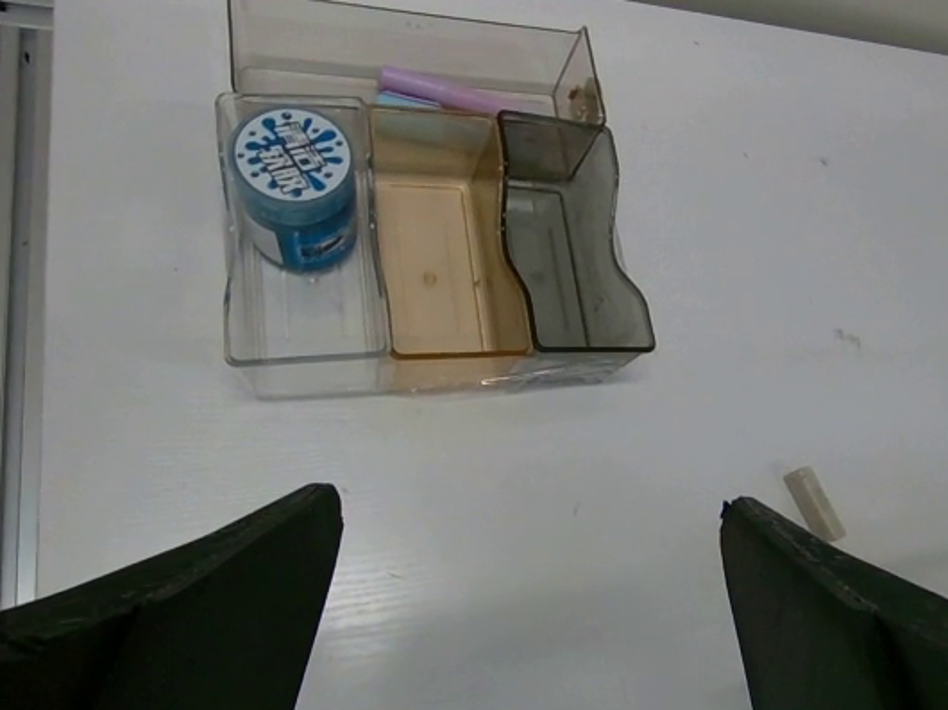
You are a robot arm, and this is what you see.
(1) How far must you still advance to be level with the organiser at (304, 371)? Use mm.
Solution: 174 millimeters
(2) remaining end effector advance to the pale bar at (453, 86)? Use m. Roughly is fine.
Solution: 0.40 meters
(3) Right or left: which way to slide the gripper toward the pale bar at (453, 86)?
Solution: Left
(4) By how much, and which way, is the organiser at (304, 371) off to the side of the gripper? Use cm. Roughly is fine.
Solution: 13 centimeters to the left
